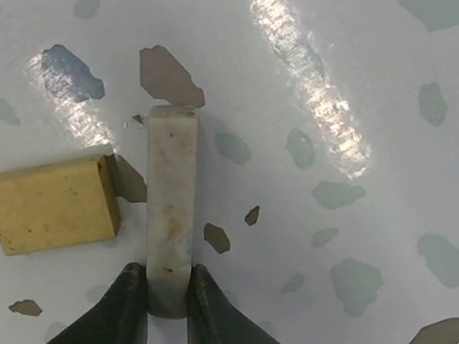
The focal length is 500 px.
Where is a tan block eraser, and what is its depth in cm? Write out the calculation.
Location: (50, 204)
Endpoints: (44, 167), (59, 246)
Size in the image = sqrt((59 - 44)**2 + (246 - 167)**2) = 80 px
Real size ~ 2.2 cm
Depth = focal length * real size / size in the image = 500 * 2.2 / 80 = 13.8 cm
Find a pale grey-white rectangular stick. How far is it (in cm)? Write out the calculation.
Location: (174, 189)
Endpoints: (147, 212), (194, 212)
Size in the image = 194 - 147 = 47 px
Real size ~ 1.2 cm
Depth = focal length * real size / size in the image = 500 * 1.2 / 47 = 12.8 cm
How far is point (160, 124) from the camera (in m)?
0.117
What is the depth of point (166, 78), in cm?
13.3
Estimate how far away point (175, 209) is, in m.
0.126
